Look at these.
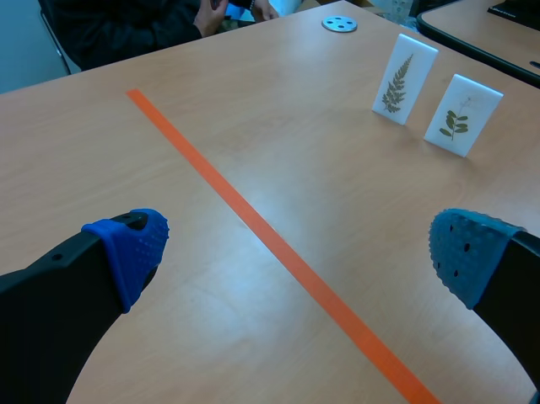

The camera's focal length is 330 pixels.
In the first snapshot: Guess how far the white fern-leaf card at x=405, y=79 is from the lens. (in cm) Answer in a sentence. The white fern-leaf card at x=405, y=79 sits about 45.5 cm away.
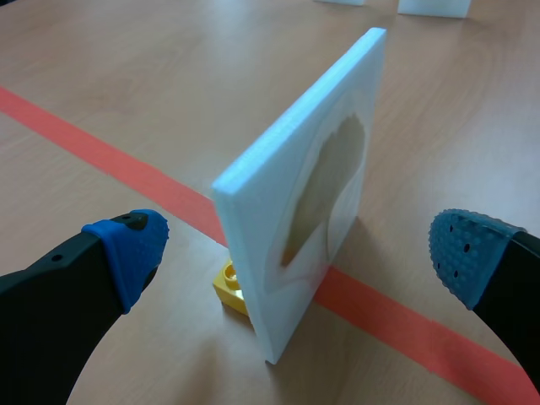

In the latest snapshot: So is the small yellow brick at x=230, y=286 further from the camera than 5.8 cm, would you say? Yes.
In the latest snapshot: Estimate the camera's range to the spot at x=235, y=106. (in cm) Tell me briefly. Roughly 24.6 cm from the viewpoint.
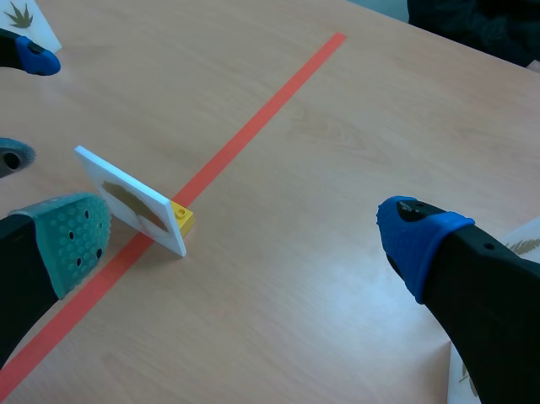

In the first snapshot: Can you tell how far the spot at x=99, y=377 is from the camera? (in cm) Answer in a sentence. I'd say 26.2 cm.
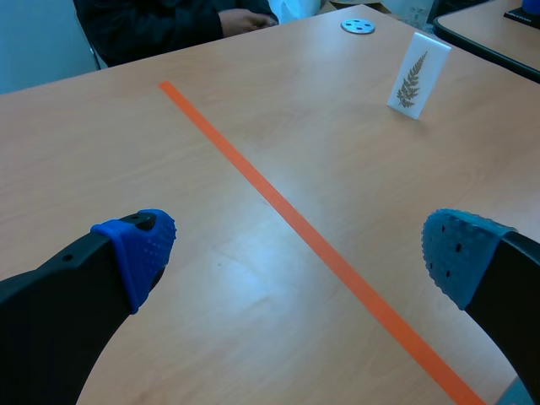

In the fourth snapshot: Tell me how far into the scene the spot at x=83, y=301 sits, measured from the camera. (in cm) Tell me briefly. 7.7 cm from the camera.
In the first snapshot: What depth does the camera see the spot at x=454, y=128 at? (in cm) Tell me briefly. Somewhere near 44.3 cm.
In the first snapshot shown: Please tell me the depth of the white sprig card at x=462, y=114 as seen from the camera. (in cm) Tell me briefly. About 42.7 cm.
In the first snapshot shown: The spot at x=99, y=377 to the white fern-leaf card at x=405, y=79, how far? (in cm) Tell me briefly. Around 48.9 cm.
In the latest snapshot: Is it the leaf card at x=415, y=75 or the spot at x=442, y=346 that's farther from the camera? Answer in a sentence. The more distant is the leaf card at x=415, y=75.
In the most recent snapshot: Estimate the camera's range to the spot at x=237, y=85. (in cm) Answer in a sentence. The spot at x=237, y=85 sits about 55.5 cm away.
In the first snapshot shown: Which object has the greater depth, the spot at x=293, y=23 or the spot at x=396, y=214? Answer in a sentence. That would be the spot at x=293, y=23.
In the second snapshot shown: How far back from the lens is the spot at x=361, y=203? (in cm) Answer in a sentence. It's 18.3 cm away.
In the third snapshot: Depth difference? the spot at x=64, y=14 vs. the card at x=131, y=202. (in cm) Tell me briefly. 22.3 cm behind.
